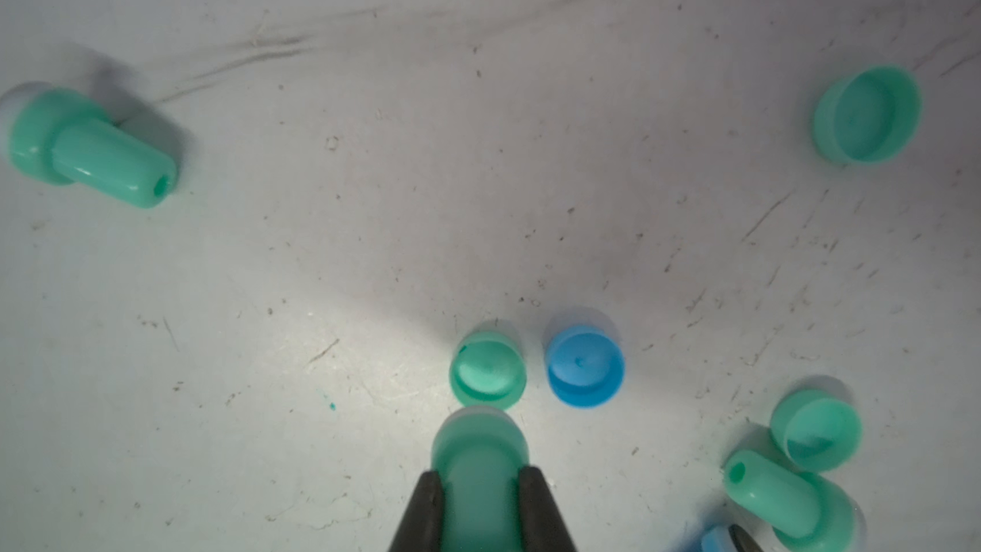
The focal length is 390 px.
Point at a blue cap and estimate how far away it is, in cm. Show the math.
Location: (585, 366)
Opposite edges: (547, 373), (624, 358)
Span in pixels = sqrt((624 - 547)**2 + (373 - 358)**2) = 78 px
True span ~ 2.7 cm
Distance from the camera = focal length * true span / span in pixels = 390 * 2.7 / 78 = 13.5 cm
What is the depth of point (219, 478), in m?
0.150
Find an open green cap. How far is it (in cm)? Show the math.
Location: (487, 372)
Opposite edges: (451, 365), (525, 373)
Span in pixels = sqrt((525 - 451)**2 + (373 - 365)**2) = 74 px
True span ~ 2.6 cm
Distance from the camera = focal length * true span / span in pixels = 390 * 2.6 / 74 = 13.7 cm
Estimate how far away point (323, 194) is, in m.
0.129
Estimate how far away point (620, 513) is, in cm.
15.1
